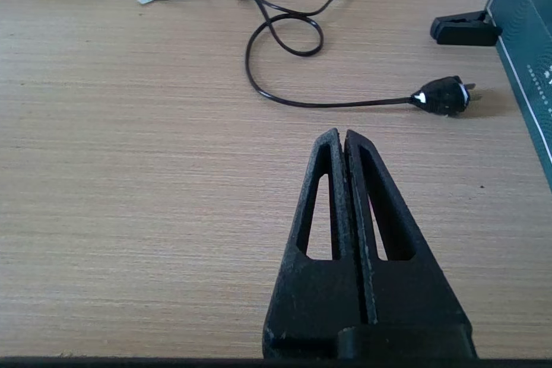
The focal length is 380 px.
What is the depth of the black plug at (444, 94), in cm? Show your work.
True size ≈ 4.5 cm
Edges: (422, 87), (468, 103)
Size in pixels = √((468 − 422)² + (103 − 87)²) = 49 px
Distance = focal length × true size ÷ size in pixels = 380 × 4.5 ÷ 49 = 34.9 cm
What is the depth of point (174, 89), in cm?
35.1
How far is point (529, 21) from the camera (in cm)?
34.6
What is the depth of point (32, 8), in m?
0.412
